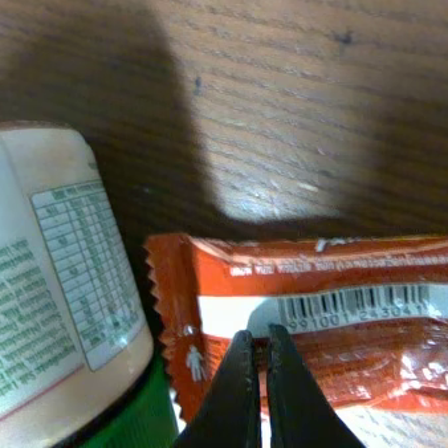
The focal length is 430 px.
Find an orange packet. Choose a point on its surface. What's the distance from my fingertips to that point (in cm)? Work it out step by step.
Where the fingertips would meet: at (249, 365), depth ≈ 9.5 cm
Orange packet: at (428, 322), depth ≈ 9.7 cm
Ahead = object depth - fingertip depth = 9.7 - 9.5 = 0.2 cm
Right of the fingertips ≈ 4.0 cm
Down from the fingertips ≈ -0.9 cm
Distance = sqrt(ahead^2 + right^2 + down^2) = sqrt(0.2^2 + 4.0^2 + (-0.9)^2) = 4.1 cm
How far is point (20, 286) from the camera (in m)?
0.07
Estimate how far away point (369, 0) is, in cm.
9.4
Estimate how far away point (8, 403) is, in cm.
7.1
